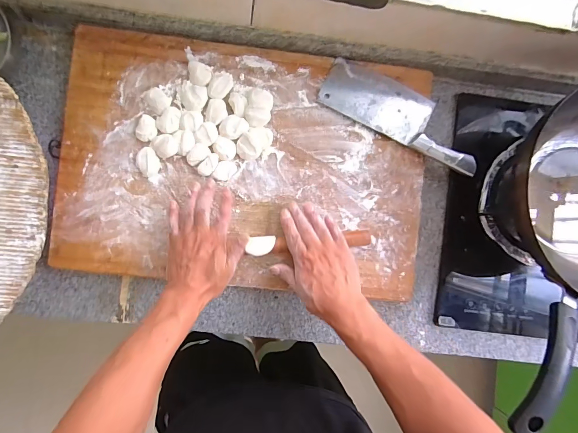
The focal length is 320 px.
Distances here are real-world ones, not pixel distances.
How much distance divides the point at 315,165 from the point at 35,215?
1.342 ft

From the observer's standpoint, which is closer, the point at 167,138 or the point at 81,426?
the point at 81,426

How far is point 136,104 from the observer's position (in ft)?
1.630

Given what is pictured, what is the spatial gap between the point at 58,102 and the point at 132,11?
0.630 feet

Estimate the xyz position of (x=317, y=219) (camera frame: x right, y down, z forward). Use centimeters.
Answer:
(4.1, 0.5, 50.6)

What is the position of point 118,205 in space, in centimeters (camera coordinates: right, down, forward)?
(-27.3, -1.8, 48.9)

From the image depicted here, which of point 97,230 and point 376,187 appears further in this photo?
point 376,187

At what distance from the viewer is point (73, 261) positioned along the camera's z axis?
1.558 feet

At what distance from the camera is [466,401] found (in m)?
0.382

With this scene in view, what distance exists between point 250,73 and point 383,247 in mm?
360

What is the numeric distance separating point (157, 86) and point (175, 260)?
0.283 meters

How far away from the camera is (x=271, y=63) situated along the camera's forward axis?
53.3 cm

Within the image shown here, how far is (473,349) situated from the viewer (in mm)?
606

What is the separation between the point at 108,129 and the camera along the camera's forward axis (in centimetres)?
48.4

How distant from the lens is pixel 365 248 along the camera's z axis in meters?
0.555

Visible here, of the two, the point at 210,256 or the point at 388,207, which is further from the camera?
the point at 388,207

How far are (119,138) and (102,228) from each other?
5.74 inches

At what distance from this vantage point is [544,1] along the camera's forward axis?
1.594 ft

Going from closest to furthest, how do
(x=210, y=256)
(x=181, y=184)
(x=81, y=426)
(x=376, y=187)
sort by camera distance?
(x=81, y=426)
(x=210, y=256)
(x=181, y=184)
(x=376, y=187)

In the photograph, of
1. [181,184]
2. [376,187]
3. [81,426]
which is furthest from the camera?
[376,187]

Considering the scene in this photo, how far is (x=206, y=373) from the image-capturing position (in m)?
0.572

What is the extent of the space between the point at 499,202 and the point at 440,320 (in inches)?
9.12

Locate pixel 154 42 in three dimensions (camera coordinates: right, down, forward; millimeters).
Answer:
(-217, -279, 497)
